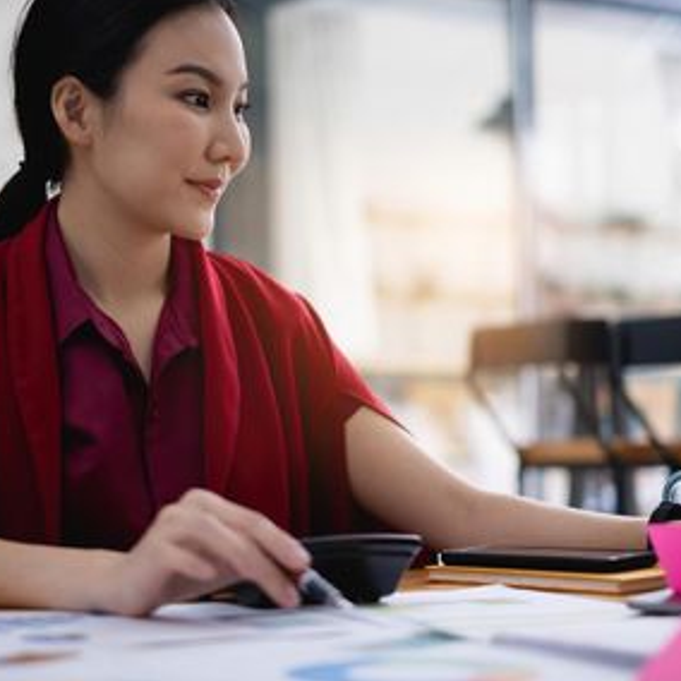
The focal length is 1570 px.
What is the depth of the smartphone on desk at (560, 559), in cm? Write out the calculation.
Edge pixels: (440, 559), (657, 562)
Actual span ≈ 17.1 cm
Span in the image = √((657 - 440)² + (562 - 559)²) = 217 px
Depth = focal length × actual span / span in the image = 1570 × 17.1 / 217 = 123.7 cm
